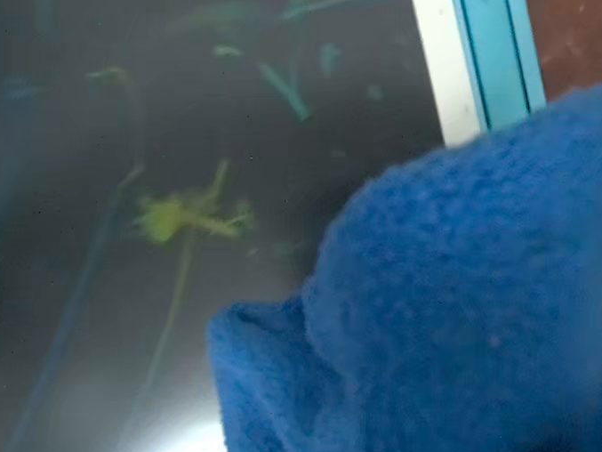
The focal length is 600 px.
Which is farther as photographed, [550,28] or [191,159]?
[191,159]

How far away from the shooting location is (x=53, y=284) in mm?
170

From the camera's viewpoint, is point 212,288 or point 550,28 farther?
point 212,288

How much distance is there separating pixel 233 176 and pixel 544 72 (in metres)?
0.077

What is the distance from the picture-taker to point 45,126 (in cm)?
16.5

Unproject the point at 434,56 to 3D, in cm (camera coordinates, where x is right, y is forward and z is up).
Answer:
(3.0, 13.3, 3.6)

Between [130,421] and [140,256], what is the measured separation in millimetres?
40

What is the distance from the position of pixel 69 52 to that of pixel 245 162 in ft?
0.152

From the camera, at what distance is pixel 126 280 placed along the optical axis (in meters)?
0.165

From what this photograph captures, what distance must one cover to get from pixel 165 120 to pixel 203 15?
0.080ft

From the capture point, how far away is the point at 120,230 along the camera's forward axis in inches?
6.44

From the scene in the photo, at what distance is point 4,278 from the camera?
173 millimetres

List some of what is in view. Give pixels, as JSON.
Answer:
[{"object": "blue cloth", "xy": [465, 349]}]

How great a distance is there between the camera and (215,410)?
163mm

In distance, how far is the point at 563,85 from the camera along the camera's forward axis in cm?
12.7

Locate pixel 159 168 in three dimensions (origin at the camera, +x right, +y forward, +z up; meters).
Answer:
(-0.031, 0.158, 0.013)

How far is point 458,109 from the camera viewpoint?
0.431 feet

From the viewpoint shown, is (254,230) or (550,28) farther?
(254,230)
